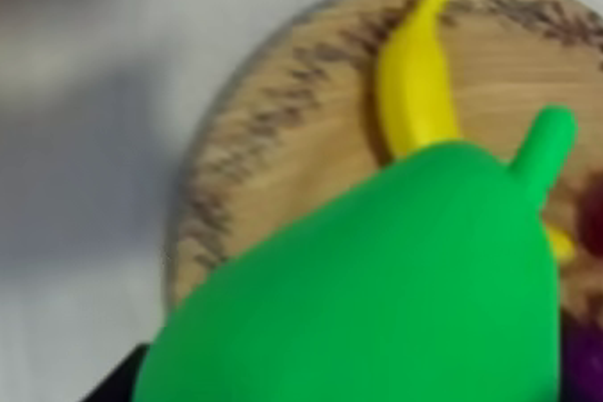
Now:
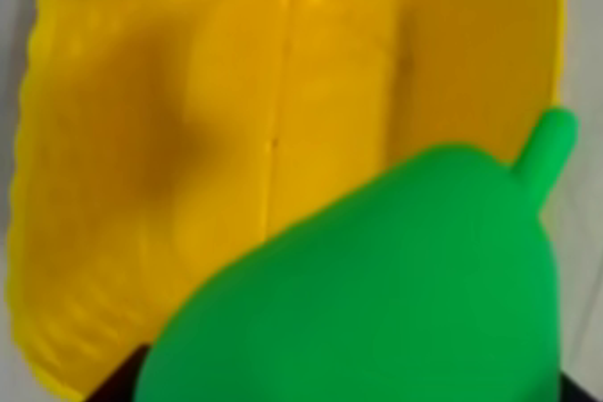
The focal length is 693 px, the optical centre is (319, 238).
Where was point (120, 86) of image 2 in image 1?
out of view
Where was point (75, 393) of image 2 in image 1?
out of view
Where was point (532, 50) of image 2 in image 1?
out of view
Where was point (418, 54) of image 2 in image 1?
out of view
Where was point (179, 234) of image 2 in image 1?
out of view
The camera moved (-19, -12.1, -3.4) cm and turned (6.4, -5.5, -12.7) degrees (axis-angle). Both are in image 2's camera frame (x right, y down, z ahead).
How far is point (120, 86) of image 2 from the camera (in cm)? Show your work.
Match in image 1: out of view, so can't triangulate
Depth ≈ 28.9 cm
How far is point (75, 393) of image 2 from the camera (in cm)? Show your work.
Match in image 1: out of view, so can't triangulate
Depth ≈ 22.4 cm
